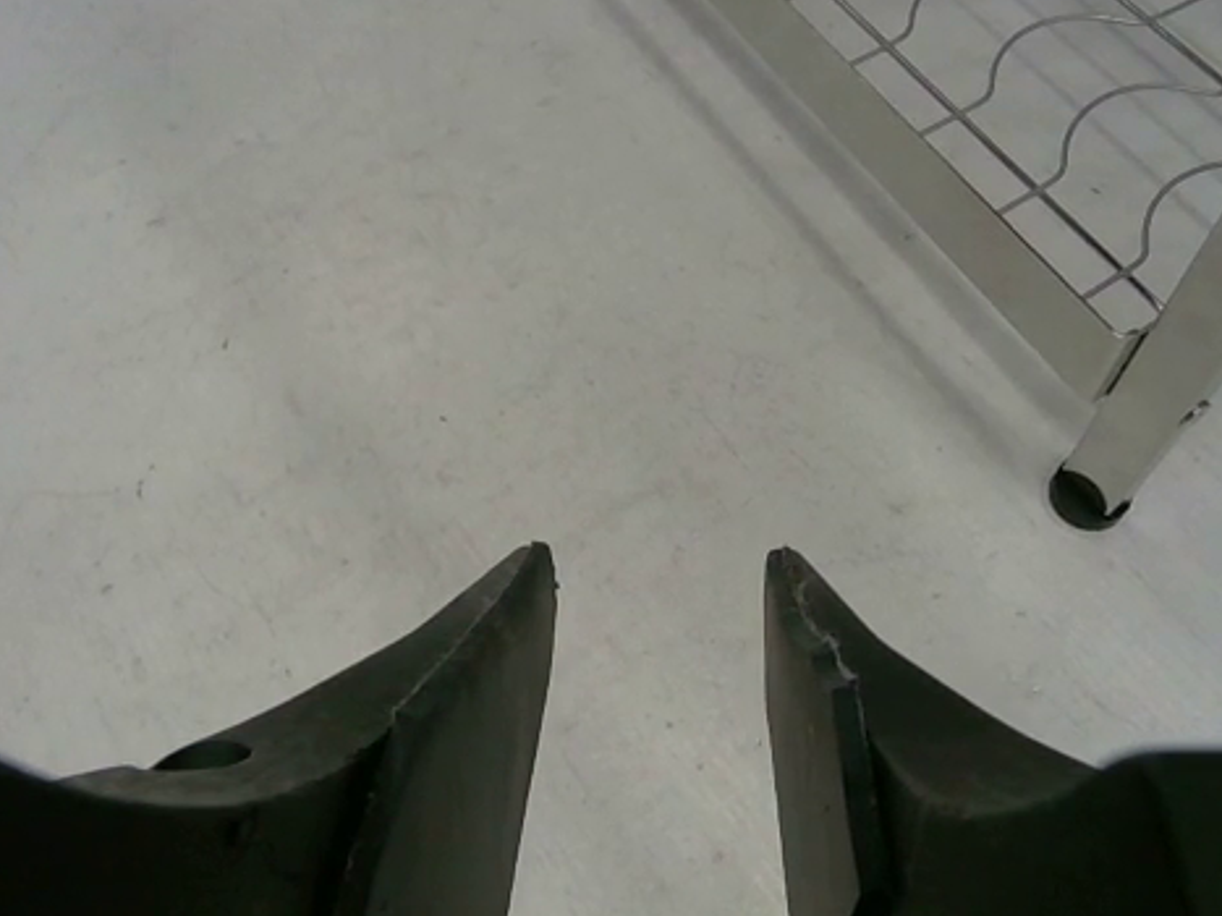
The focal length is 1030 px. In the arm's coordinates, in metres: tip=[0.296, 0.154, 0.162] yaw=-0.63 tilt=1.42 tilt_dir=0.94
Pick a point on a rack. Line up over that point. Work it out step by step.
Rack: at (1126, 51)
Where the gripper would land: (680, 798)
Error right in the image ≈ 0.173 m
Error up in the image ≈ 0.284 m
Image right, in the arm's axes = (cos(yaw), sin(yaw)) = (cos(-0.63), sin(-0.63)) = (0.808, -0.589)
Image up, in the arm's axes = (-sin(yaw), cos(yaw)) = (0.589, 0.808)
Move = error right × image right + error up × image up = 0.173 × (0.808, -0.589) + 0.284 × (0.589, 0.808) = (0.307, 0.128) m
New position = tip + move = (0.296, 0.154) + (0.307, 0.128) = (0.603, 0.282) m
Distance to move = √(0.307² + 0.128²) = 0.333 m
Lined up before moving (within 0.02 m)? 0.333 ≥ 0.02, so no
